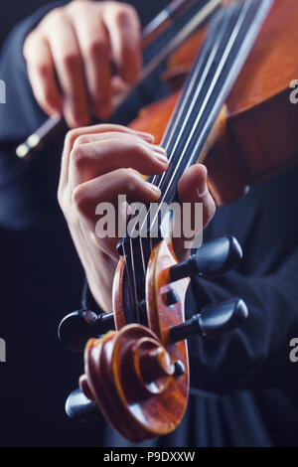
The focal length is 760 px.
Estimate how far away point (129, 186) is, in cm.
35.6
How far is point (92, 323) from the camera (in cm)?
35.0
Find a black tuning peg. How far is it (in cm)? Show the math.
Location: (212, 320)
Edge pixels: (170, 337), (246, 307)
Size in the image = sqrt((246 - 170)^2 + (337 - 307)^2) = 82 px
Actual size ≈ 3.4 cm
Distance from the camera = focal length * actual size / size in the image = 760 * 3.4 / 82 = 31.5 cm
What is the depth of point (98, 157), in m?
0.366
